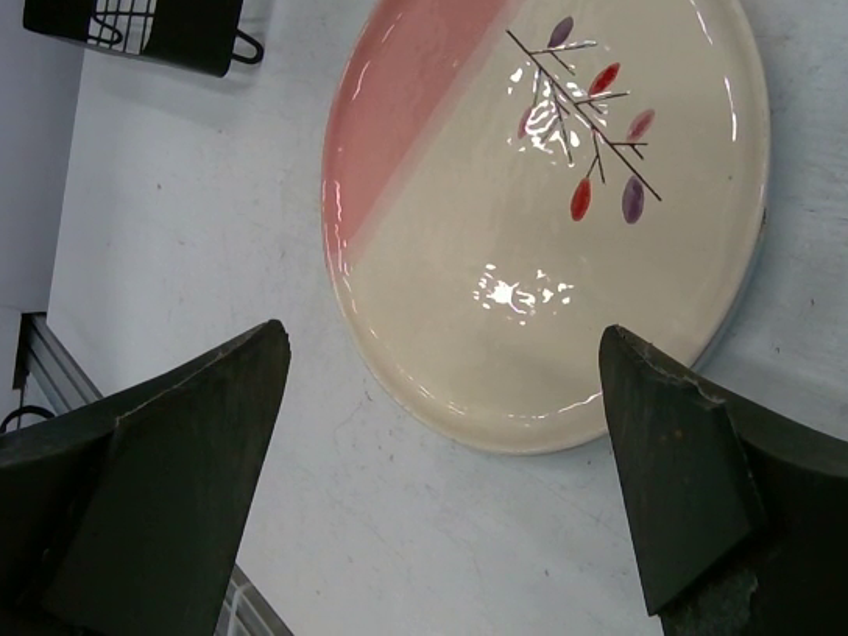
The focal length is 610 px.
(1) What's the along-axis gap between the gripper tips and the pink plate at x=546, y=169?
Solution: 8.8 centimeters
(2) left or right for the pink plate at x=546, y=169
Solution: right
